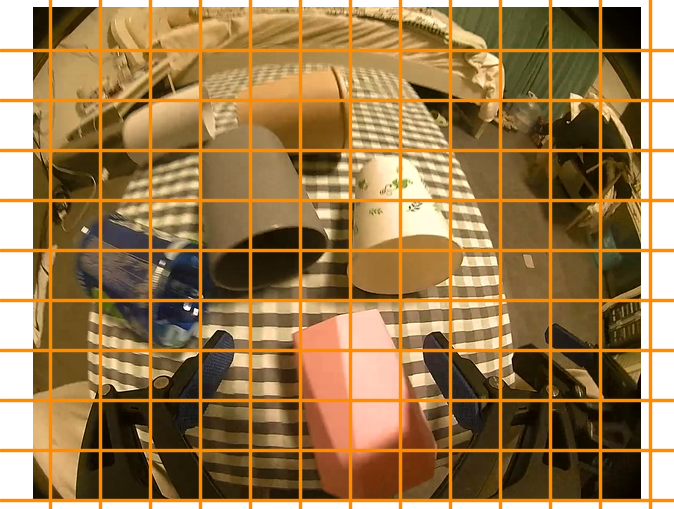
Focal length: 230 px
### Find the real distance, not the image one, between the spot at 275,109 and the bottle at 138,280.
around 147 mm

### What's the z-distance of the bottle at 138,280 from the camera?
around 88 mm

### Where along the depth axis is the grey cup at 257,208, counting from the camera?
around 105 mm

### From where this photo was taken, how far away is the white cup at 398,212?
around 116 mm

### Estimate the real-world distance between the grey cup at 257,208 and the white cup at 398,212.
around 71 mm

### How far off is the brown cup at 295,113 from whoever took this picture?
around 147 mm

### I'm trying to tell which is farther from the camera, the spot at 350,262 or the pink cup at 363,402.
the spot at 350,262

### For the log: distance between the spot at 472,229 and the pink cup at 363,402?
around 188 mm

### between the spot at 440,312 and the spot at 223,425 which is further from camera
the spot at 440,312

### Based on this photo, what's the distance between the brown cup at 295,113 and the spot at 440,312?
around 185 mm

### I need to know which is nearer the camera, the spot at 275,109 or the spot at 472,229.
the spot at 275,109

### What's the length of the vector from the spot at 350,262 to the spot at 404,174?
around 68 mm

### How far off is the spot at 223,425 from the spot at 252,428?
around 20 mm

